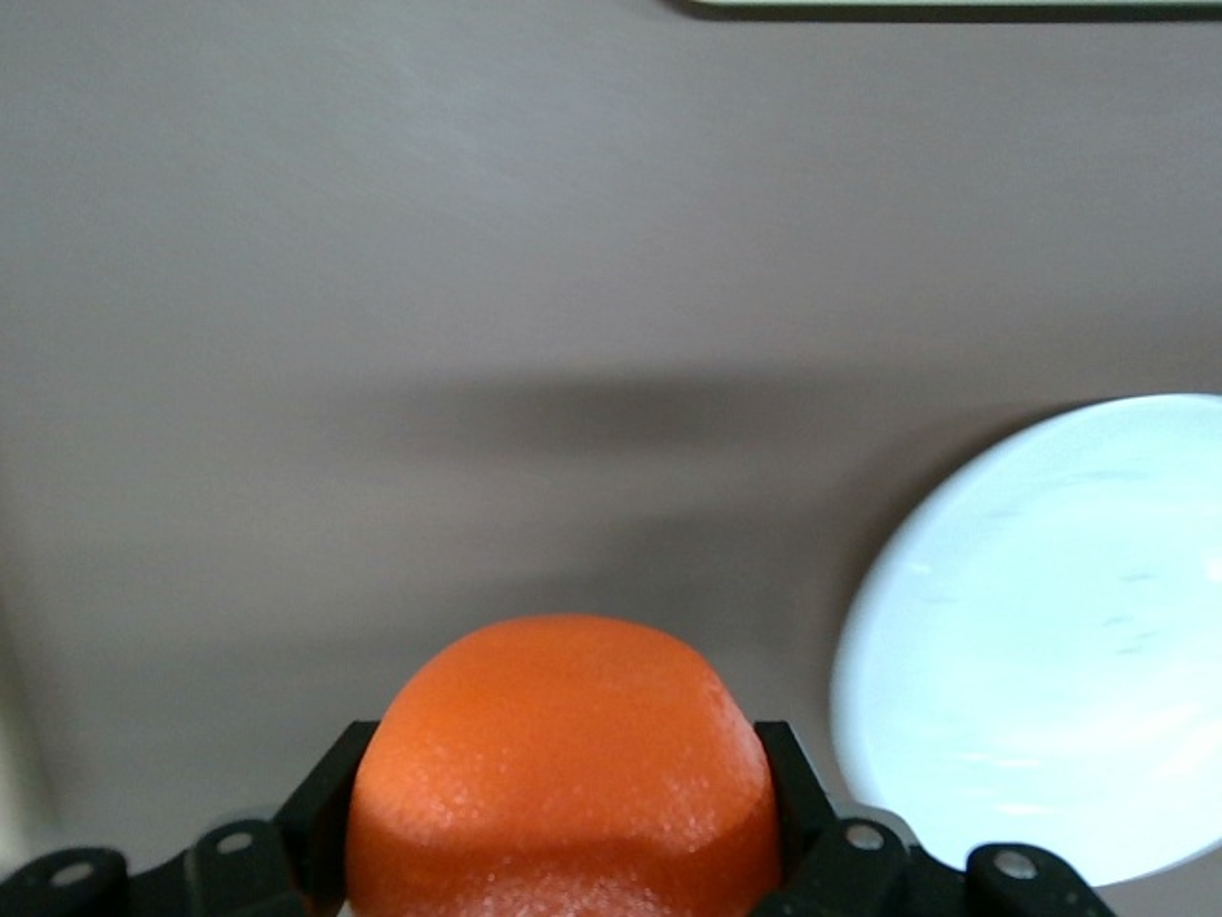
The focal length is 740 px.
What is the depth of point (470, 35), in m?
0.24
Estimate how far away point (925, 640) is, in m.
0.32
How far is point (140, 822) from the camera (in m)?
0.32
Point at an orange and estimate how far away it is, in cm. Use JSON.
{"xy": [566, 768], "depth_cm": 12.0}
